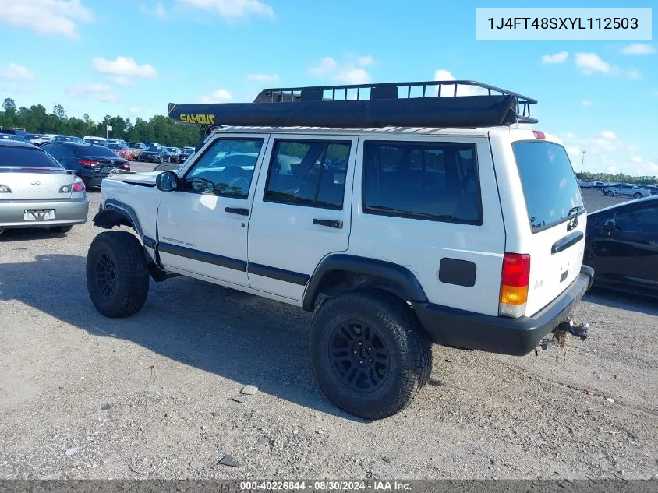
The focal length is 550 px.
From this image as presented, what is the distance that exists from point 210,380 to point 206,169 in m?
1.87

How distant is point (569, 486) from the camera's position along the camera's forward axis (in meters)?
3.09

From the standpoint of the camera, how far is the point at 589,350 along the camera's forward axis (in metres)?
5.19

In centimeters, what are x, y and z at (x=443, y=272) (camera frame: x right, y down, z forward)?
(73, 17, 345)

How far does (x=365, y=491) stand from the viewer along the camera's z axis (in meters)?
2.99

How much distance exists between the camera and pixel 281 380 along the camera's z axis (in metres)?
4.32

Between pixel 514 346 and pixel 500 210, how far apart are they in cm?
83

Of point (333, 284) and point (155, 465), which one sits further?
point (333, 284)

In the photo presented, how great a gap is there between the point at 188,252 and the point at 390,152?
2.15 meters

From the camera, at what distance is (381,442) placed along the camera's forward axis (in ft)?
11.4

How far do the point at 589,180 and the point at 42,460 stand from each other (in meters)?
78.2

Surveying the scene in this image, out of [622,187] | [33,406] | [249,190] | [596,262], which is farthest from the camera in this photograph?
[622,187]

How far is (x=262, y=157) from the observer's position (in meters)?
4.51

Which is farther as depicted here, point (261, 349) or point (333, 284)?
point (261, 349)

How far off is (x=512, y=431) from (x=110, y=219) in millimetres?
4386

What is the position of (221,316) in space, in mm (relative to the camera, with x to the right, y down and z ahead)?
(-1142, 742, 5770)

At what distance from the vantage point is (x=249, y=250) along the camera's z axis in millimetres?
4473

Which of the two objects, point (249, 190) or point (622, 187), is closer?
point (249, 190)

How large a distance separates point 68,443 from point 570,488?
2958mm

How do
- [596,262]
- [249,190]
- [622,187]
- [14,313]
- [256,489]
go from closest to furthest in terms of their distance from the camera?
[256,489] < [249,190] < [14,313] < [596,262] < [622,187]

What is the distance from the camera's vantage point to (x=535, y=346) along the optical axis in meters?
3.38

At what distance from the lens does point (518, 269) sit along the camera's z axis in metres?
3.23

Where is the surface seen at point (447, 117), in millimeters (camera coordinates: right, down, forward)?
(745, -816, 3439)
